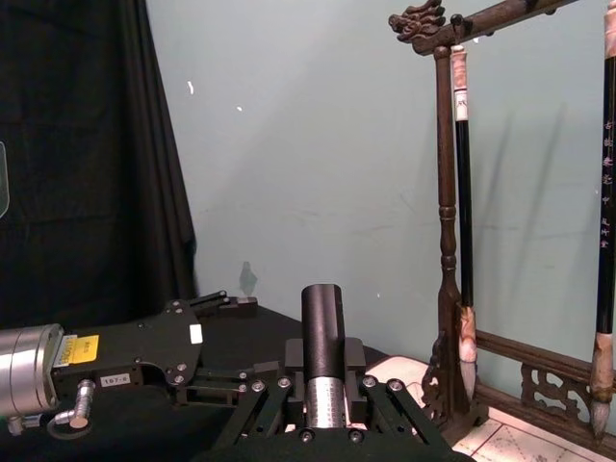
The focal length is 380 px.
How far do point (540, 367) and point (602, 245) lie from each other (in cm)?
9.9

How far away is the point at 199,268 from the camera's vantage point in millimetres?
903

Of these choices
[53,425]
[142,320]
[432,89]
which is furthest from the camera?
[432,89]

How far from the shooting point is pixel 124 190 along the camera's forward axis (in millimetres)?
861

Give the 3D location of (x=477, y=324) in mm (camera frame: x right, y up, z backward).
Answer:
(185, -101, -406)

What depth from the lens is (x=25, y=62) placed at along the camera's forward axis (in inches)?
28.02

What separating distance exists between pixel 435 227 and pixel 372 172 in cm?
10.8

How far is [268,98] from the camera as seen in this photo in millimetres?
609

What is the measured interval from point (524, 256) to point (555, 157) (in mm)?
95

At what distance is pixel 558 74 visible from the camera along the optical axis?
12.38 inches

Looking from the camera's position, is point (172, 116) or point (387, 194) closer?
point (387, 194)

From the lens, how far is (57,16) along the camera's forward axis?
0.75 meters

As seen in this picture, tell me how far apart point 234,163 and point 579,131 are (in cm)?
54.3

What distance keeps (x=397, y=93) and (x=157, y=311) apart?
0.72 m

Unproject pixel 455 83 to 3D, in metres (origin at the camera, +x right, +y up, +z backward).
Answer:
(0.102, 0.101, -0.257)

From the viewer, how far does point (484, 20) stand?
0.822ft

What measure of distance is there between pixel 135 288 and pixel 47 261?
0.633 ft

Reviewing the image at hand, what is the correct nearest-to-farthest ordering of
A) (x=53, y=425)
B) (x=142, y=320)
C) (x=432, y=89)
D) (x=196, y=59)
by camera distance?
(x=53, y=425), (x=142, y=320), (x=432, y=89), (x=196, y=59)

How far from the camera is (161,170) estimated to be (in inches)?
33.69

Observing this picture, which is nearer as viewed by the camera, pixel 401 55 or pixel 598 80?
pixel 598 80

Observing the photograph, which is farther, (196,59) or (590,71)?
(196,59)

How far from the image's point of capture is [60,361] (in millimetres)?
250

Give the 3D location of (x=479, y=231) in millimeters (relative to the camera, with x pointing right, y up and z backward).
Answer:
(179, 0, -388)
